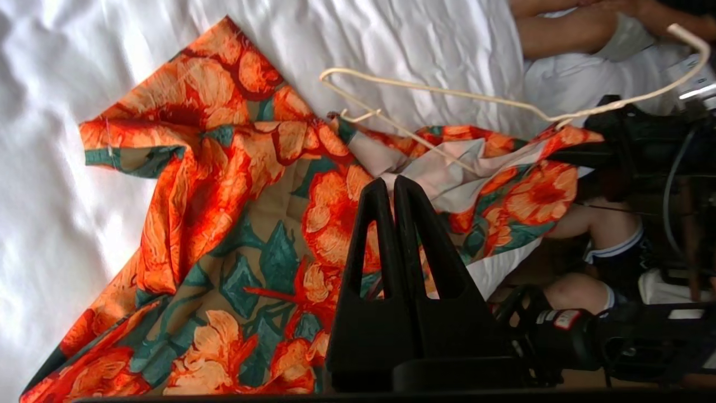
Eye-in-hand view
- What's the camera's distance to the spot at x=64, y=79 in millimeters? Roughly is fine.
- Roughly 240 millimetres.
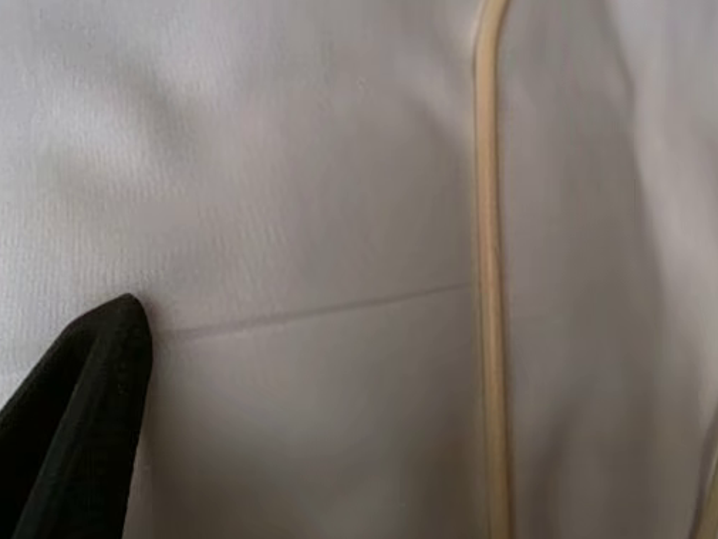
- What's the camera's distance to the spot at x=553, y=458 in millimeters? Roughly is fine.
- Roughly 176 millimetres.
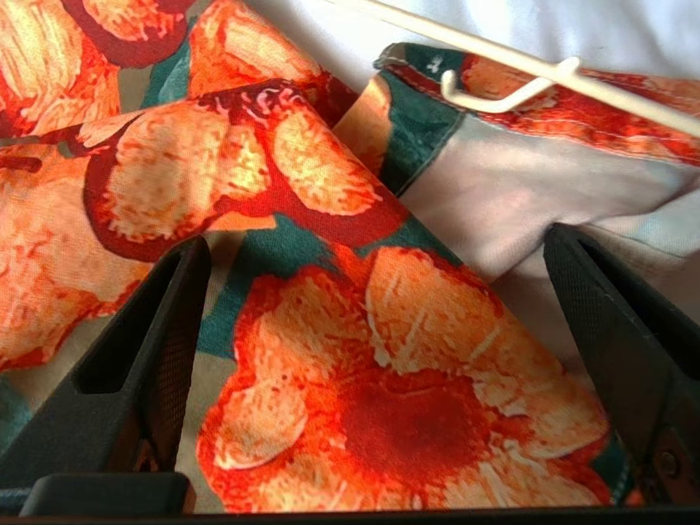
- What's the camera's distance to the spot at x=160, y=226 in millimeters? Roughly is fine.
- Roughly 126 millimetres.
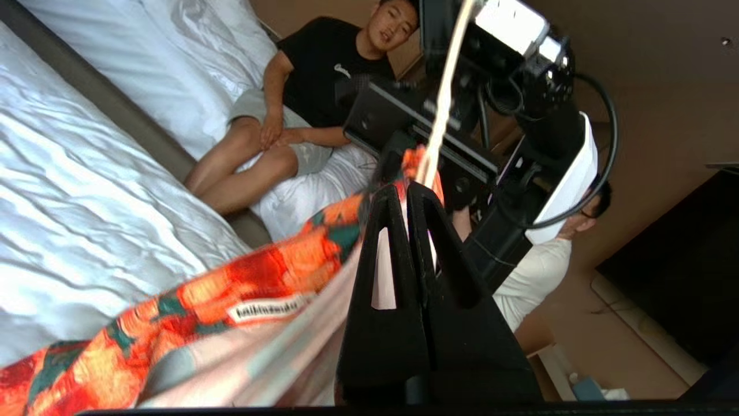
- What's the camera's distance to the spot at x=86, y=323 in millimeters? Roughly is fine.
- Roughly 454 millimetres.
